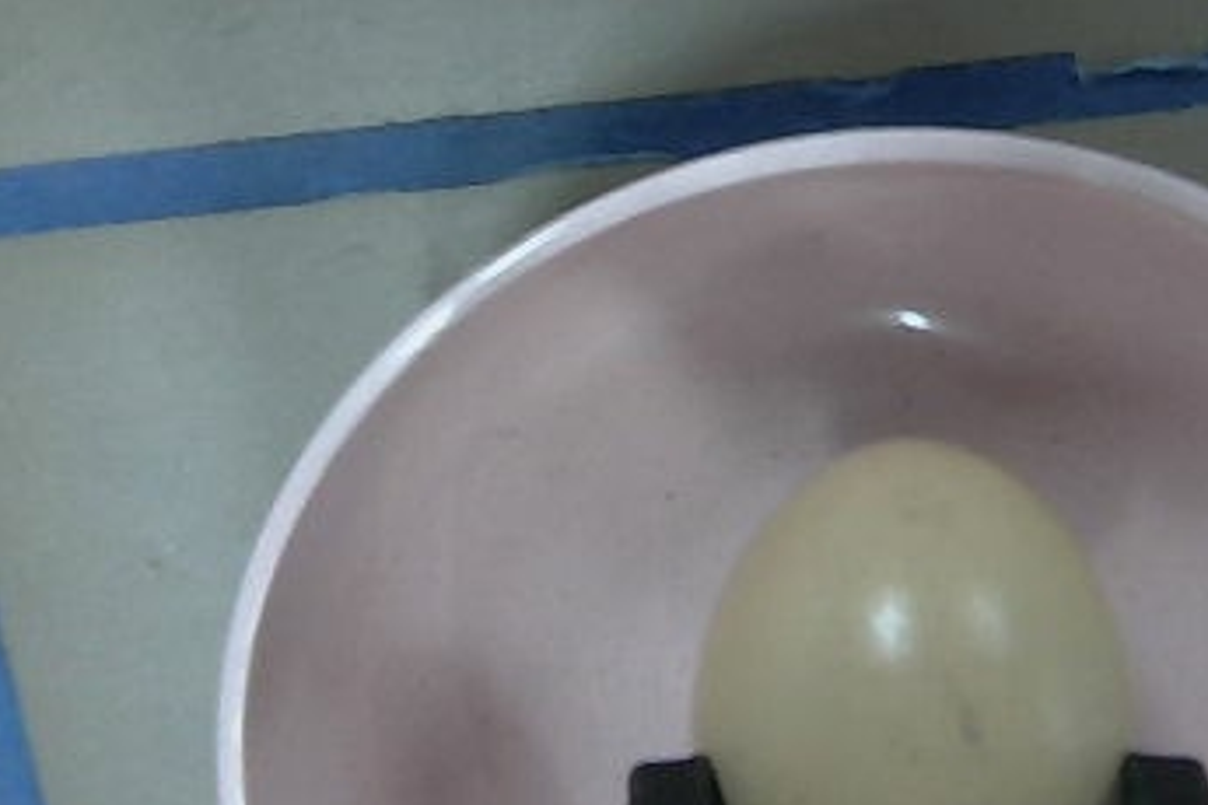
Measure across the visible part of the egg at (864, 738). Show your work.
True span ~ 4.5 cm
Endpoints: (698, 738), (1129, 738)
Span in pixels = 1129 - 698 = 431 px
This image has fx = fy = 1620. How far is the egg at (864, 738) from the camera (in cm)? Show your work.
Depth = focal length * true span / span in pixels = 1620 * 4.5 / 431 = 16.9 cm
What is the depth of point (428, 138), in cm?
22.8
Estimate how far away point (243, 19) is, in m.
0.224
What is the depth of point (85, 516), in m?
0.243
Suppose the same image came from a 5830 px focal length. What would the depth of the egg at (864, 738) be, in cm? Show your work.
Depth = focal length * true span / span in pixels = 5830 * 4.5 / 431 = 60.9 cm
